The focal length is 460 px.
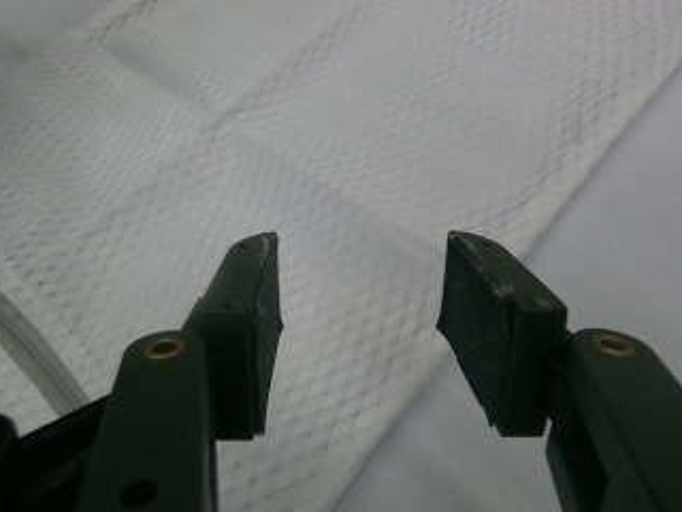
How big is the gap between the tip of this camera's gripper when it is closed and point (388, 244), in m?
0.067

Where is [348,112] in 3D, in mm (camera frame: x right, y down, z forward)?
(4, -68, 218)

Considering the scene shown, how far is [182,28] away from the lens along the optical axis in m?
0.281

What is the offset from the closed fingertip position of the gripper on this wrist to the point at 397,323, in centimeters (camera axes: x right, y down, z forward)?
(1.2, 1.7, 5.0)

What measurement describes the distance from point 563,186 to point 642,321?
0.186ft

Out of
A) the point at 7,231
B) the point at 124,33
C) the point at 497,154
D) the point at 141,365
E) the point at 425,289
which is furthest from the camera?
the point at 124,33

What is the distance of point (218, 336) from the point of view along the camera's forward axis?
73 millimetres

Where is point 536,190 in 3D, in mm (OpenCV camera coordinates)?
(75, -25, 179)

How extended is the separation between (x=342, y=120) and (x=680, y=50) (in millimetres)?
151

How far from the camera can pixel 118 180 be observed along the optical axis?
0.222m

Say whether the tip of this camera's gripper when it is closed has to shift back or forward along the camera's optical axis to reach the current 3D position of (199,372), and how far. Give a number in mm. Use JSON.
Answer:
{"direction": "back", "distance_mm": 48}

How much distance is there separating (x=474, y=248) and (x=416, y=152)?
0.387 ft

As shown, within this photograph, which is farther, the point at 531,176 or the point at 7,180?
the point at 7,180

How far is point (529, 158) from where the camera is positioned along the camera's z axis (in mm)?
187

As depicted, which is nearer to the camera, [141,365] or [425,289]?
[141,365]

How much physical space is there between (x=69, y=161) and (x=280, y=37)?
131 mm

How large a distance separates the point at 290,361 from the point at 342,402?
0.077 feet

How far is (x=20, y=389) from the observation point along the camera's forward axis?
0.568 ft

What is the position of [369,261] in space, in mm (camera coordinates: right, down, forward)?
(11, 2, 176)

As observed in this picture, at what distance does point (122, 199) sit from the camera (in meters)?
0.215

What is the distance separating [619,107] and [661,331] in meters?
0.098

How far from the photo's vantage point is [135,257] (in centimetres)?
19.7

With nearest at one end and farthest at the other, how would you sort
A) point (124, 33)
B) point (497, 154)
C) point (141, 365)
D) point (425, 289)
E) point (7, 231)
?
point (141, 365) → point (425, 289) → point (497, 154) → point (7, 231) → point (124, 33)

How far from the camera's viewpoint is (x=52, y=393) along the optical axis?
0.559 feet

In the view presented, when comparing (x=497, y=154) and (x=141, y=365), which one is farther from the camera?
(x=497, y=154)

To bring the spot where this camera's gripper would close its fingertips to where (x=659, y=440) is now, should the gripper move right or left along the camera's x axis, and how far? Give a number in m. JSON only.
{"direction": "right", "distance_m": 0.028}

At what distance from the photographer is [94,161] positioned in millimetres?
233
